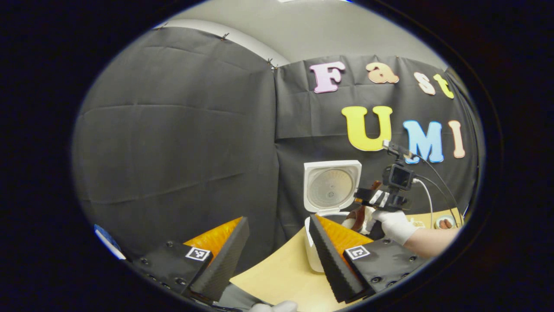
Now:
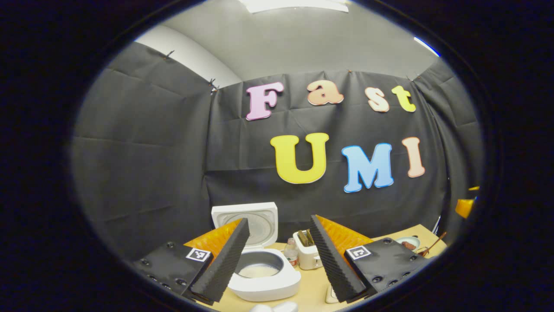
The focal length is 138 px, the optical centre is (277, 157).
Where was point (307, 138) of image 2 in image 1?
[374, 109]
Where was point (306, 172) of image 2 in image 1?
[374, 140]
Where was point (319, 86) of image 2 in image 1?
[376, 67]
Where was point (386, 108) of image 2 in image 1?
[433, 92]
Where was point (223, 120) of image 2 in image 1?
[291, 93]
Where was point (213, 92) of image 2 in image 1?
[274, 70]
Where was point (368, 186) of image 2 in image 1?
[424, 160]
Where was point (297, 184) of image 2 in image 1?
[366, 151]
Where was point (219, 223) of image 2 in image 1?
[309, 181]
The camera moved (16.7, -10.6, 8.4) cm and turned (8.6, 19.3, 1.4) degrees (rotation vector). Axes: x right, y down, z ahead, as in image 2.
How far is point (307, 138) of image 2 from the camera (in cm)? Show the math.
Same point in image 1: (374, 109)
Lens distortion: too large to triangulate
Depth ≈ 80.1 cm
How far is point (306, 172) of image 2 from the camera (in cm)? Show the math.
Same point in image 1: (374, 140)
Lens distortion: too large to triangulate
Depth ≈ 78.8 cm
